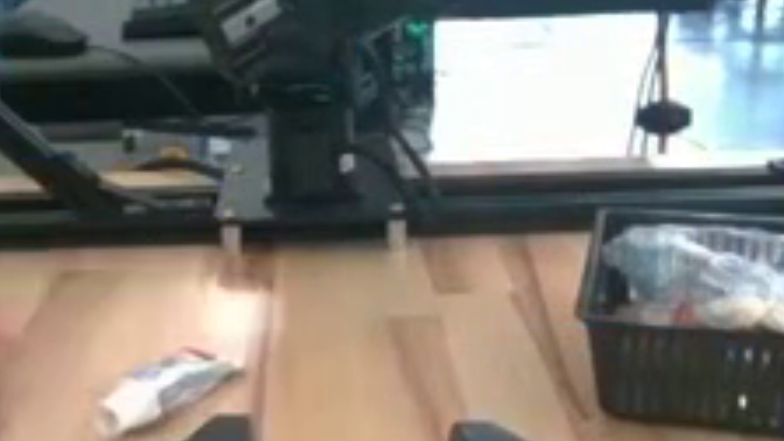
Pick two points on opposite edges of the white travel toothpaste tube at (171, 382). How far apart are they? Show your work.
True size ≈ 7.0 cm
Endpoints: (95, 421), (221, 358)
Size in the image = √((221 − 95)² + (421 − 358)²) = 141 px
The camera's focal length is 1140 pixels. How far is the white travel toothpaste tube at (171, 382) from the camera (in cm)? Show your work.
Depth = focal length × true size / size in the image = 1140 × 7.0 / 141 = 56.6 cm
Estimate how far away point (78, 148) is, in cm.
103.8
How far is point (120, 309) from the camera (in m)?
0.651
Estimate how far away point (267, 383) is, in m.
0.555
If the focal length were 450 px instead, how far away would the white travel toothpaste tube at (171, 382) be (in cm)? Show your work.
Depth = focal length × true size / size in the image = 450 × 7.0 / 141 = 22.3 cm
